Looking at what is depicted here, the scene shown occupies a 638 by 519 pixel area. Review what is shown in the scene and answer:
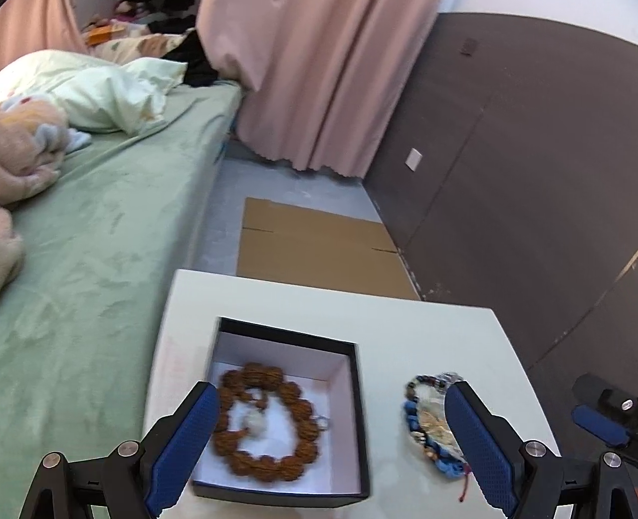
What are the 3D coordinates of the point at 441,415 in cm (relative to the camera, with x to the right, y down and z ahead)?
(11.5, 14.4, 24.4)

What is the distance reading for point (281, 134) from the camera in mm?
1522

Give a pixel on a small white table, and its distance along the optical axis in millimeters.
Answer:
[408,322], 351 millimeters

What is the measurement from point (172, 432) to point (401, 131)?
1.644 metres

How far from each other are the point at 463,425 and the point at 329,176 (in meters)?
1.809

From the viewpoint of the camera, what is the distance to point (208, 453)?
17.4 cm

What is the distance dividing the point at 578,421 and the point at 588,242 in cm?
59.7

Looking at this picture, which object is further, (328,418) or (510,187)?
(510,187)

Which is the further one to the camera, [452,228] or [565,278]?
[452,228]

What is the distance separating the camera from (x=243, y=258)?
103.0 centimetres

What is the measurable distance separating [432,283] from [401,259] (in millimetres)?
257

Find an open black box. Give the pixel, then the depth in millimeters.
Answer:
(358, 431), 174 millimeters

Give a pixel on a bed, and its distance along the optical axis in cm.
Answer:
[94,252], 28.2 cm

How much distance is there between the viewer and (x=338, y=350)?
0.738ft

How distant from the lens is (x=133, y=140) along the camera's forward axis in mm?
506

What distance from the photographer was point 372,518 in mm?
166

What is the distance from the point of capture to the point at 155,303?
27.5cm

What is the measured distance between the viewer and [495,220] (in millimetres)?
839

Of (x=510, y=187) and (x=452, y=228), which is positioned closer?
(x=510, y=187)

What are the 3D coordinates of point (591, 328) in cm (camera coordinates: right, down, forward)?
(61.9, 13.0, 47.8)
